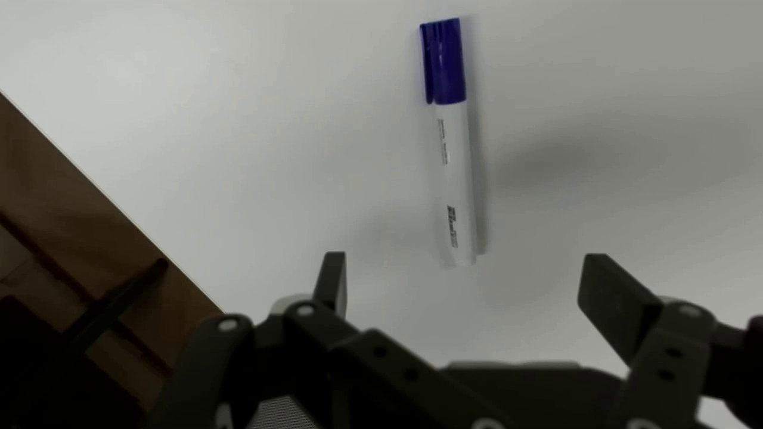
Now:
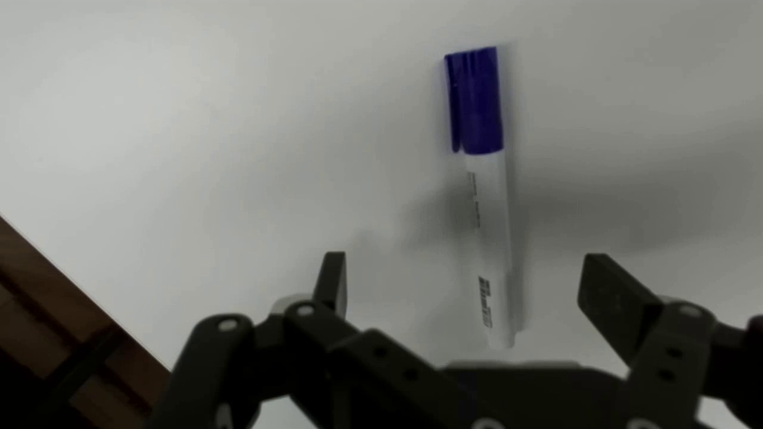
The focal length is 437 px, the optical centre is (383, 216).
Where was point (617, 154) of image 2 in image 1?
[557, 107]
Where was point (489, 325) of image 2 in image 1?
[455, 246]
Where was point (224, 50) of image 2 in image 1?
[246, 18]
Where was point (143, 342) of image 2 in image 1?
[178, 261]
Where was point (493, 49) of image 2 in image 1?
[457, 20]
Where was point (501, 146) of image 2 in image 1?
[464, 98]
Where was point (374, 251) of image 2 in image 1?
[365, 186]
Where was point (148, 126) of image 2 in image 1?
[185, 79]
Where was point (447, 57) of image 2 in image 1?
[422, 26]
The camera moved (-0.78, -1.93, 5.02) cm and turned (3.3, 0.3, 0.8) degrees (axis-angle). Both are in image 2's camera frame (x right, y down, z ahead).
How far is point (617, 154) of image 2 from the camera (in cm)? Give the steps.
Same point in image 1: (557, 107)
Lens distortion: small
Without the rotation = (557, 107) rotated by (-3.3, -0.3, -0.8) degrees = (551, 131)
Parallax in x = 551 - 617 = -66 px
Pixels from centre = 551 - 383 = 168 px
Depth = (focal length * move right - pixels from centre * move ahead) / parallax = (437 * (-0.78) - 168 * 5.02) / (-66) = (-340.86 - 843.36) / (-66) = -1184.22 / (-66) = 17.9 cm
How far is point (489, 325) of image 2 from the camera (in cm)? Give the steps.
Same point in image 1: (455, 246)
Lens distortion: small
Without the rotation = (455, 246) rotated by (-3.3, -0.3, -0.8) degrees = (454, 270)
Parallax in y = 270 - 325 = -55 px
Pixels from centre = 270 - 216 = 54 px
Depth = (focal length * move down - pixels from centre * move ahead) / parallax = (437 * (-1.93) - 54 * 5.02) / (-55) = (-843.41 - 271.08) / (-55) = -1114.49 / (-55) = 20.3 cm
